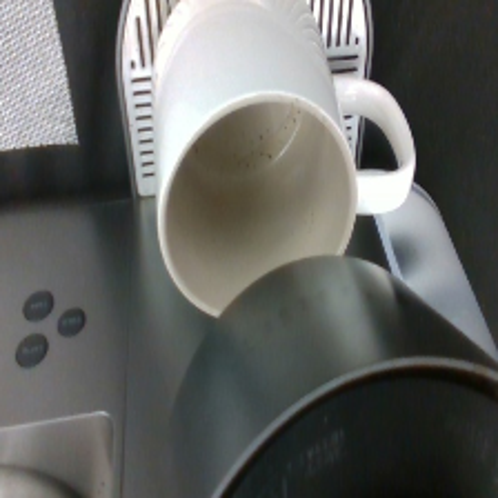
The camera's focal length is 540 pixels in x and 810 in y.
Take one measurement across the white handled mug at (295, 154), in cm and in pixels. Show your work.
Physical span ~ 13.1 cm
Edges: (156, 159), (411, 150)
Span in pixels = sqrt((411 - 156)**2 + (159 - 150)**2) = 255 px
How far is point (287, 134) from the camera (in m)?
0.33
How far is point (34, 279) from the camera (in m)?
0.32
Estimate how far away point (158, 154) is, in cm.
26.3
